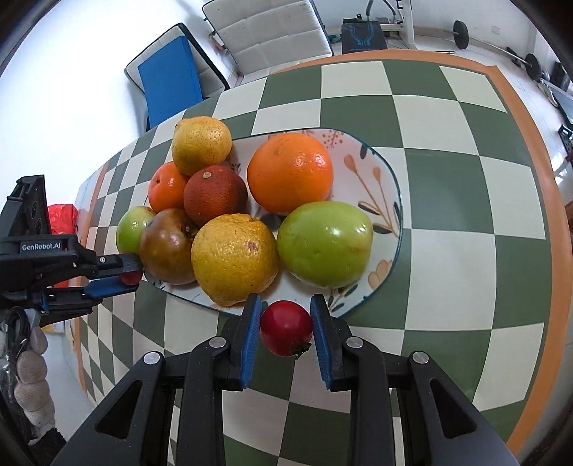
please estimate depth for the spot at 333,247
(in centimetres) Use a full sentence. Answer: Along the camera's viewing axis, the spot at 333,247 is 11.5 centimetres out.
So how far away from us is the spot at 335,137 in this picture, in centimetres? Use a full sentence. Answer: The camera is separated from the spot at 335,137 by 16.0 centimetres.
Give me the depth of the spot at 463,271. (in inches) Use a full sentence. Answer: The spot at 463,271 is at a depth of 4.9 inches.
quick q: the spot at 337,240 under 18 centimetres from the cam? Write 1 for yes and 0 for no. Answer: 1
